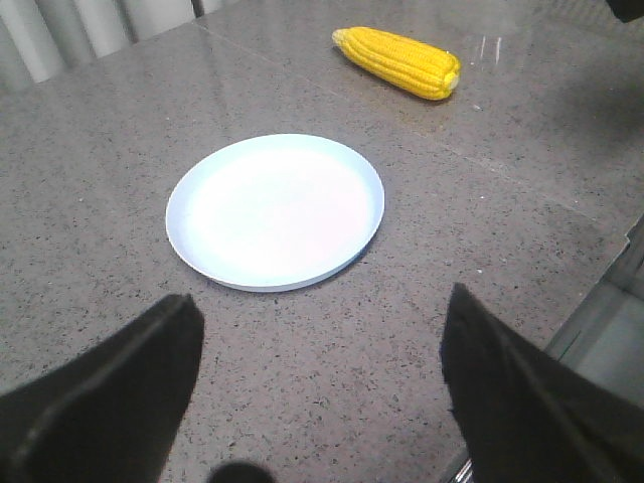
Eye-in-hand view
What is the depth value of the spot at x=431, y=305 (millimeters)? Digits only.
356
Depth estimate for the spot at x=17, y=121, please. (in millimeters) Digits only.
574
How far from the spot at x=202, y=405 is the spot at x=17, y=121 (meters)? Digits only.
0.443
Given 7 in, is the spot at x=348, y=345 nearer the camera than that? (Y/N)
N
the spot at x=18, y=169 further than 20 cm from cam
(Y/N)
Y
